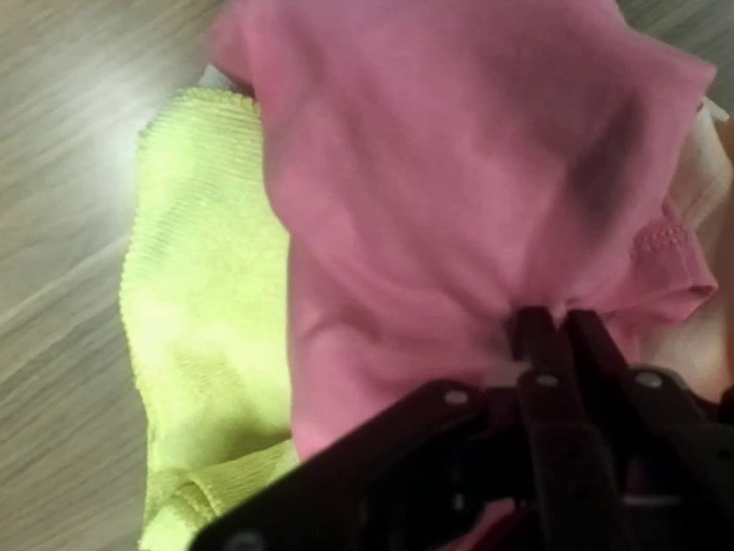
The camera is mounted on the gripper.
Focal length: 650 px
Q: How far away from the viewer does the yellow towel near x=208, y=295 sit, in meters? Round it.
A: 0.21 meters
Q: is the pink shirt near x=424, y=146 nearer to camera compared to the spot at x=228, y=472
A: yes
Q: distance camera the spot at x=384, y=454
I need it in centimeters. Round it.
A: 10 centimeters
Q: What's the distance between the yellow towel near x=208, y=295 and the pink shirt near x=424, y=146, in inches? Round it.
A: 3 inches
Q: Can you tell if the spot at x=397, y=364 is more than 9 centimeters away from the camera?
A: yes
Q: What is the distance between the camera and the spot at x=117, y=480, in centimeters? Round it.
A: 29 centimeters
